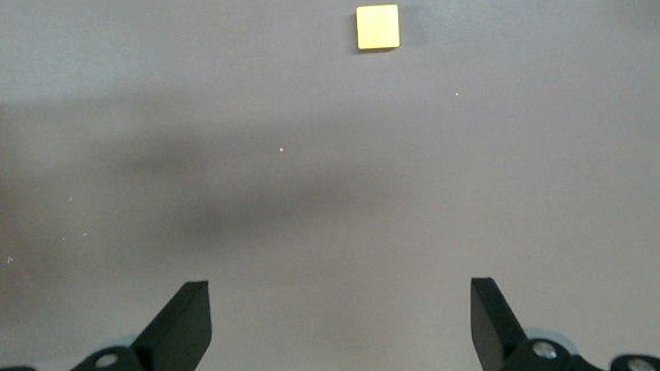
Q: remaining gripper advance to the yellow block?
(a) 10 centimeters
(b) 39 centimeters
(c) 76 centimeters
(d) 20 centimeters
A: b
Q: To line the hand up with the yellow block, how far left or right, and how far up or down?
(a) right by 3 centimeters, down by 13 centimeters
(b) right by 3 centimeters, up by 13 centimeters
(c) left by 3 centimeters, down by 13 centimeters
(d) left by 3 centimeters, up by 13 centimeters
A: b
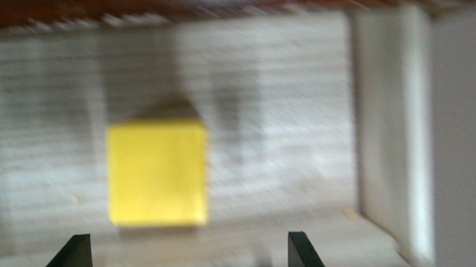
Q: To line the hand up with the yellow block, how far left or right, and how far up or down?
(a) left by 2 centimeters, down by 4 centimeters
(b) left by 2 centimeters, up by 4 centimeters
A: b
